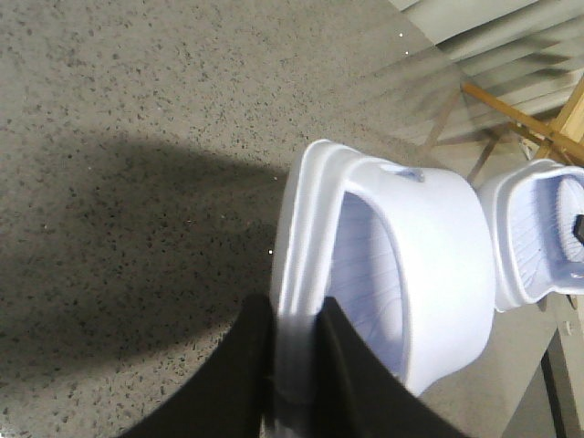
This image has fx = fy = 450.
[request] How far is the surface at (12, 104) from where the picture was taken? I need it in metres.
[reply] around 0.191 m
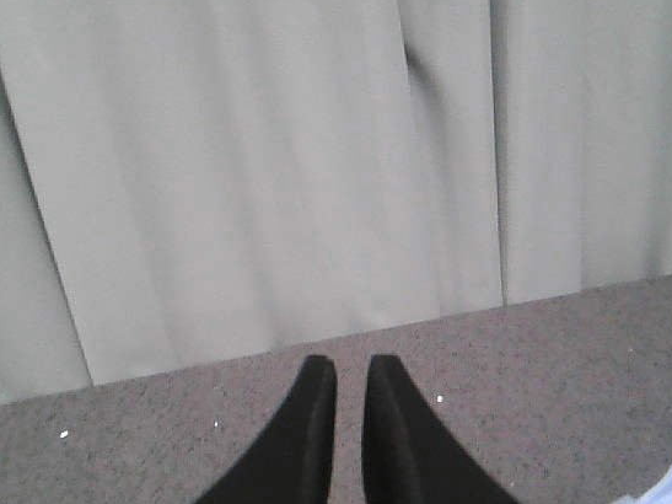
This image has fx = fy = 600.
[request] How far is the surface at (383, 268) from where the picture was taken? I need it in metres.
[reply] around 0.621 m
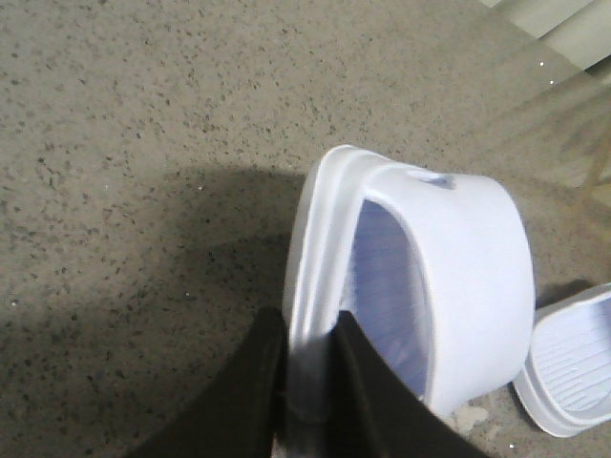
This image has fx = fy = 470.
[request] How far is the surface at (471, 421) from where the picture was taken? I need it in metres.
[reply] around 0.283 m
